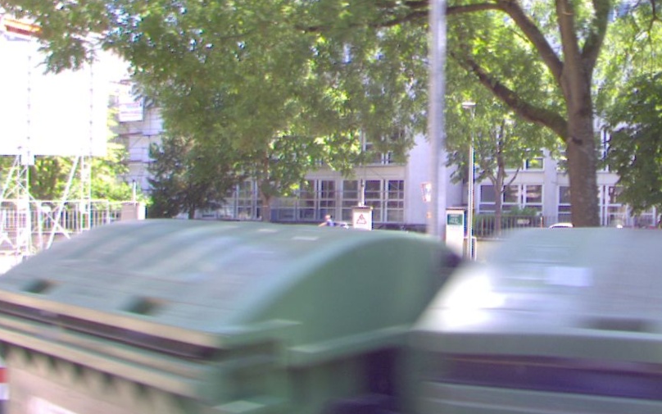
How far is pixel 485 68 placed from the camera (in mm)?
16163

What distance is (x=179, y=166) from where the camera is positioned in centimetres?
5293

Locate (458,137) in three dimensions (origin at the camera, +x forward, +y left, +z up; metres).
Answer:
(20.43, -3.30, 1.72)

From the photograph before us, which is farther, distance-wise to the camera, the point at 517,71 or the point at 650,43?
the point at 650,43

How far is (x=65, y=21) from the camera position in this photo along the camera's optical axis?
9599mm

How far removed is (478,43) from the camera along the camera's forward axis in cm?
1423

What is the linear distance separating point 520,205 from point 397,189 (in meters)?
10.4

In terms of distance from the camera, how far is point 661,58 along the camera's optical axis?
18855 mm

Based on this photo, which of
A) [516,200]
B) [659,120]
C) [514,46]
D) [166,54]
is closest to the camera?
[166,54]

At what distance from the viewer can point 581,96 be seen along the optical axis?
39.4 ft

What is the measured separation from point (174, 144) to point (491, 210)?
22081 millimetres

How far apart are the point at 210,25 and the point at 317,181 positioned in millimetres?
48614

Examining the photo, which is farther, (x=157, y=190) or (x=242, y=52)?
(x=157, y=190)

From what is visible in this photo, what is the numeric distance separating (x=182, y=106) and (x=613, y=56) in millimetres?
10102

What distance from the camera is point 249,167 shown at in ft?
170

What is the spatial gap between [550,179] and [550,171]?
1.74 feet

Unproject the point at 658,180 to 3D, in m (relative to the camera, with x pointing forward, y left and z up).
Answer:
(15.58, -6.65, 0.52)

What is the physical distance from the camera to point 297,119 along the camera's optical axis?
1863 centimetres

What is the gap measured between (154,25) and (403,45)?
4.73 meters

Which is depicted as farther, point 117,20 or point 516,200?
point 516,200

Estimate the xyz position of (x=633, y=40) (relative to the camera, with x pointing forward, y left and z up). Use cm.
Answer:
(1817, -714, 378)

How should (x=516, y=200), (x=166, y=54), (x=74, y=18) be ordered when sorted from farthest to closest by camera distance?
(x=516, y=200) → (x=166, y=54) → (x=74, y=18)

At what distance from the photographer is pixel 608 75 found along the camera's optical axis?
18.8 meters
